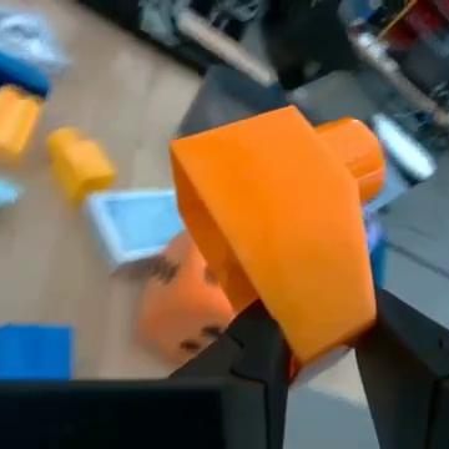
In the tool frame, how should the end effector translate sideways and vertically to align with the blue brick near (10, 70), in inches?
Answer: Left: 9.0 inches, up: 2.4 inches
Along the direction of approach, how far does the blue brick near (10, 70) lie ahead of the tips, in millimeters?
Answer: ~251 millimeters
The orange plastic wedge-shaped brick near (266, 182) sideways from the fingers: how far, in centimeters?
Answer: Left: 1.4 centimeters
